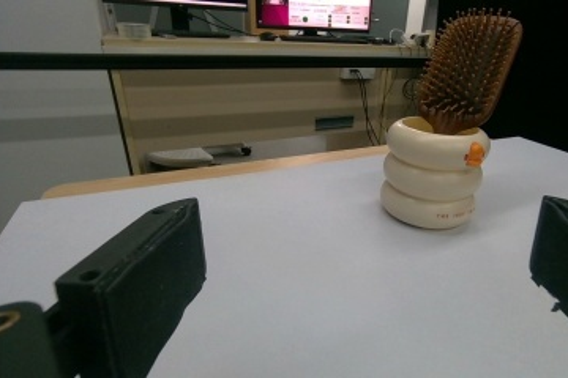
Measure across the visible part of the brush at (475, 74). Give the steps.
True span: about 7.7 cm
Edges: (431, 57), (502, 84)
Span in the image = sqrt((502 - 431)^2 + (84 - 57)^2) = 76 px
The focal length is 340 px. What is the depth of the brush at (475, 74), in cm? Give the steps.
Depth = focal length * true span / span in the image = 340 * 7.7 / 76 = 34.4 cm
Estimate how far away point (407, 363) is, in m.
0.209
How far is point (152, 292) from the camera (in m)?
0.066
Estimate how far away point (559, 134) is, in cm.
104.2
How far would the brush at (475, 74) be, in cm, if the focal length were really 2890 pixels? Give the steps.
Depth = focal length * true span / span in the image = 2890 * 7.7 / 76 = 292.8 cm
